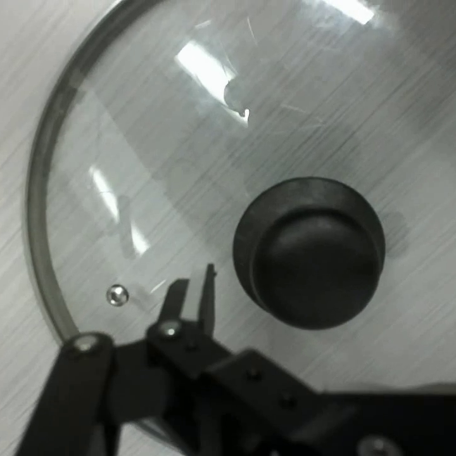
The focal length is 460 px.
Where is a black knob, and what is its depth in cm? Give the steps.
Pixel: (309, 251)
Endpoints: (236, 230), (381, 272)
Apparent size = √((381 - 236)² + (272 - 230)²) = 151 px
True size ≈ 5.4 cm
Depth = focal length · true size / apparent size = 460 · 5.4 / 151 = 16.5 cm
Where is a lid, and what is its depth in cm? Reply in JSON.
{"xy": [224, 97], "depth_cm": 20.5}
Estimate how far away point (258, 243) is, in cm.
16.0
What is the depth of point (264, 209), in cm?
16.8
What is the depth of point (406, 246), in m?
0.214
